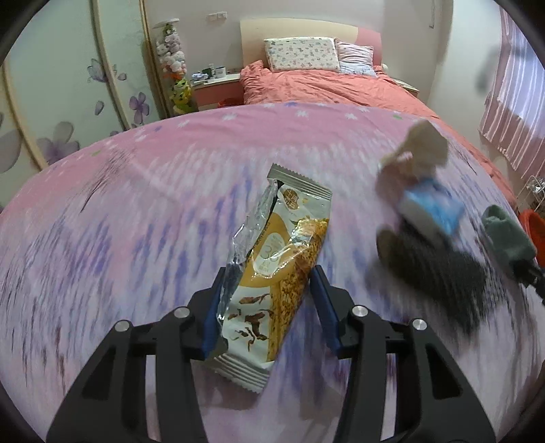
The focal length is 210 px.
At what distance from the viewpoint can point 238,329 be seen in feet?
0.282

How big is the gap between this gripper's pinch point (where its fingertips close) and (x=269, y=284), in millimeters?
33

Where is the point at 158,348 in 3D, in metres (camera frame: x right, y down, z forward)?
(-0.036, 0.040, 0.051)

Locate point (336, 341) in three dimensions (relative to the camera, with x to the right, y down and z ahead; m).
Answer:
(0.023, 0.043, 0.064)

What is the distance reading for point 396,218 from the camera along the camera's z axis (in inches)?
5.97

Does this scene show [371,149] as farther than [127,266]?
Yes

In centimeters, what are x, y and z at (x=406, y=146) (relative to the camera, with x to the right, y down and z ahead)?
(13.0, -7.4, 16.1)

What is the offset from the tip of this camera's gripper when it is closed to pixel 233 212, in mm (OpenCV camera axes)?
(-29, -43, 30)

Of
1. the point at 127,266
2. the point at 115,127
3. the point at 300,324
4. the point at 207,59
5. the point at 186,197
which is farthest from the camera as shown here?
the point at 207,59

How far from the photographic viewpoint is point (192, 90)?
1.464 meters

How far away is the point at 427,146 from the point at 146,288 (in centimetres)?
26.5

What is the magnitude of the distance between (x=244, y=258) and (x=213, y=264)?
1.67 inches

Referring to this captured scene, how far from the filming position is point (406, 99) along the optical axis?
45.68 inches

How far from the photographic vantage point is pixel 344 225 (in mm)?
149

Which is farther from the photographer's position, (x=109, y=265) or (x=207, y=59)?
(x=207, y=59)

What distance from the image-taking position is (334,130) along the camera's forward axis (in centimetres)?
24.3

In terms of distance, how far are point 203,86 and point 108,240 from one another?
5.930 ft

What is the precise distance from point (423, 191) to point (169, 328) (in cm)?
19.5

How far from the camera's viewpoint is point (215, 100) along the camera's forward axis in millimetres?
1571

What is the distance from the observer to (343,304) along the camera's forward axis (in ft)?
0.259

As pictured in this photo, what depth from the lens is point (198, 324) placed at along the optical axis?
6.8cm

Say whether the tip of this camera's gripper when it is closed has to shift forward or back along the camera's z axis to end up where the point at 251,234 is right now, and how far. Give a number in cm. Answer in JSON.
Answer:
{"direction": "back", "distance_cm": 2.1}

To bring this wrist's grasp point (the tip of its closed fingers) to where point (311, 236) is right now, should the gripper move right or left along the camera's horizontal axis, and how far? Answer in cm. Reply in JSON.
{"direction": "right", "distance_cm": 2.3}

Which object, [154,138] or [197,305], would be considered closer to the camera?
[197,305]

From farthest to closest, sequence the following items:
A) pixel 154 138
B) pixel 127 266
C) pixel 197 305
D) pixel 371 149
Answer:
pixel 154 138 > pixel 371 149 > pixel 127 266 > pixel 197 305

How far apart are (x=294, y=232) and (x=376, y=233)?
71mm

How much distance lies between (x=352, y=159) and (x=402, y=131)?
0.147 metres
